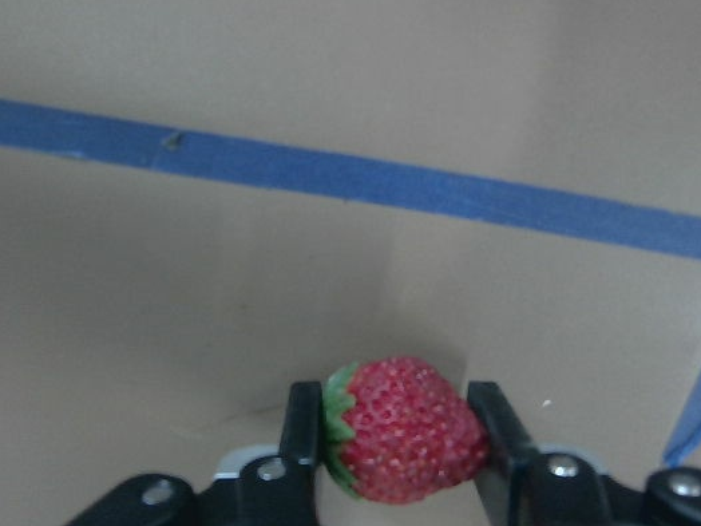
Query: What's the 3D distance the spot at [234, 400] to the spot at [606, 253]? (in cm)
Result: approximately 9.6 cm
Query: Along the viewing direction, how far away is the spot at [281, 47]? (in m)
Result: approximately 0.126 m
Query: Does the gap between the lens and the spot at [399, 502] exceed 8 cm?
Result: yes
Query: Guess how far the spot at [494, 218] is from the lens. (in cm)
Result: approximately 14.0 cm
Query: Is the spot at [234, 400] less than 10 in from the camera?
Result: yes
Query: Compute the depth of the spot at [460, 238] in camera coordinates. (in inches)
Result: approximately 5.6 in
